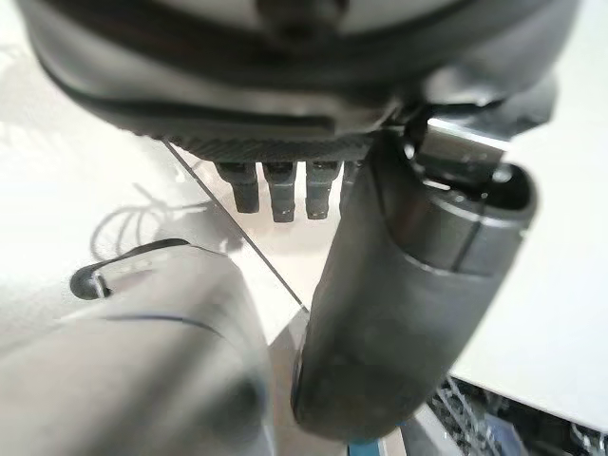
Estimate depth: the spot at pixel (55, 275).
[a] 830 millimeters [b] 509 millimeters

b

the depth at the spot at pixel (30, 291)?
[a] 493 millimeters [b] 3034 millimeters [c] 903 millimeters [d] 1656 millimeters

a

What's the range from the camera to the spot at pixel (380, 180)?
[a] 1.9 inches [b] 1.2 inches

a

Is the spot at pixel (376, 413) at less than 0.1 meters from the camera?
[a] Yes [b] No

a

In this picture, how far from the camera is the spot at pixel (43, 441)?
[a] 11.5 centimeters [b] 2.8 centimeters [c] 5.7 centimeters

a

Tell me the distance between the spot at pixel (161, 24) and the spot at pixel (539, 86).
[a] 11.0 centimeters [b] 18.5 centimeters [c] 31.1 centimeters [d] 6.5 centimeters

d

